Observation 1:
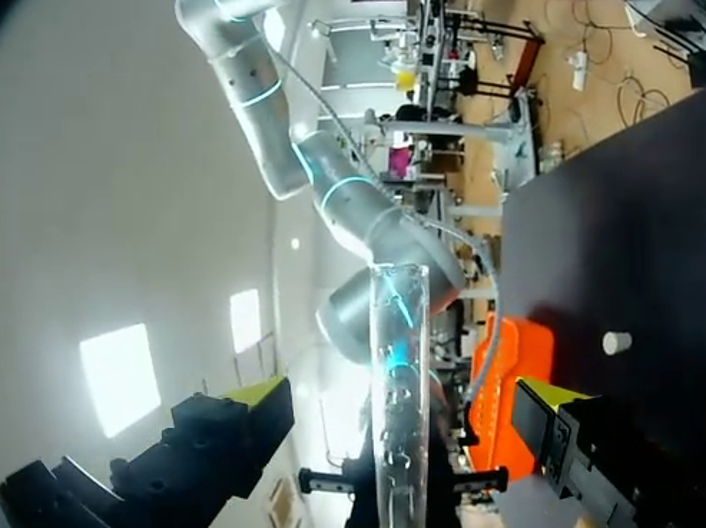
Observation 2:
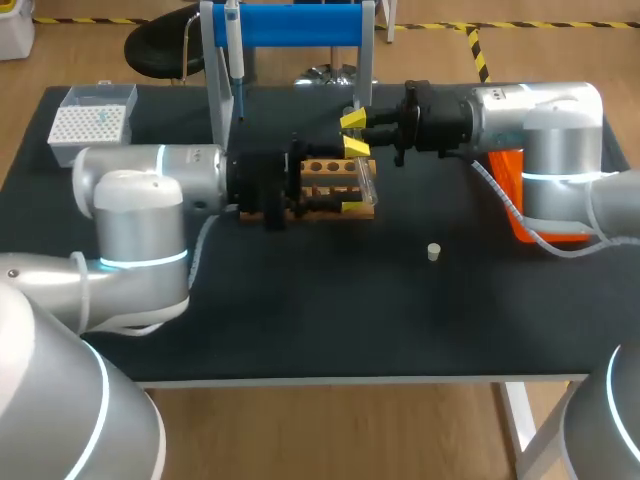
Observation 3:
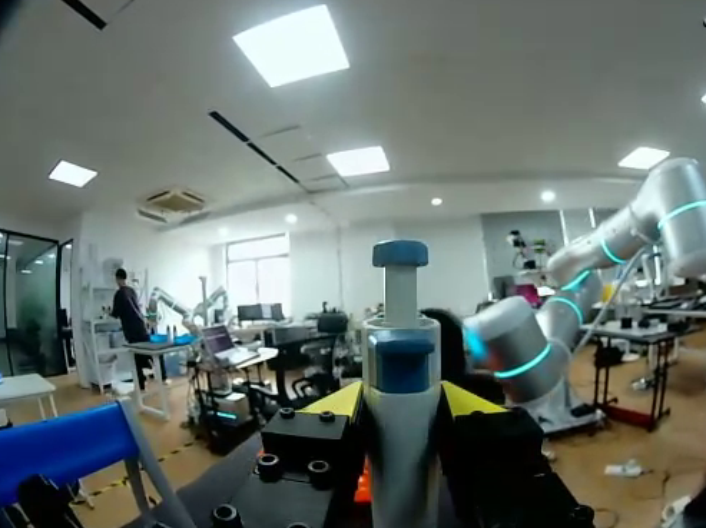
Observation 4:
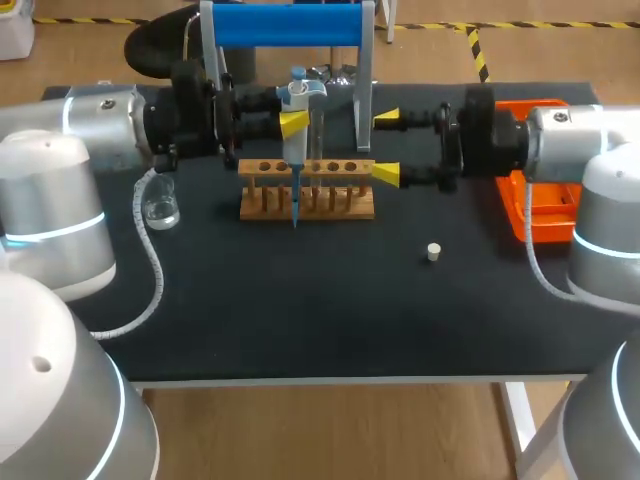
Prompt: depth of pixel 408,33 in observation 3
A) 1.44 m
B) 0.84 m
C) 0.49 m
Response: A

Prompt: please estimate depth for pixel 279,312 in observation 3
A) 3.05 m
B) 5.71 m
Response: B

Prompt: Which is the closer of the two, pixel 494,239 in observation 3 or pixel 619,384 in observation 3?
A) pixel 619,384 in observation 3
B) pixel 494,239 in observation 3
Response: A

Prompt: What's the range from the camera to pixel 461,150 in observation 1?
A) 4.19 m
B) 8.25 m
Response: A

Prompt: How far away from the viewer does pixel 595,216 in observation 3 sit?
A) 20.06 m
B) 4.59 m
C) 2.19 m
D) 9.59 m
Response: B

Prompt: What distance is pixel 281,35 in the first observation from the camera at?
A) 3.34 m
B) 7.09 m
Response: A

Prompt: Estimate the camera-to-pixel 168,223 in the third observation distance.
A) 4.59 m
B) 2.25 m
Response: A

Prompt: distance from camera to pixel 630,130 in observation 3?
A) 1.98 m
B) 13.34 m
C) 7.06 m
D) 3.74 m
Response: A

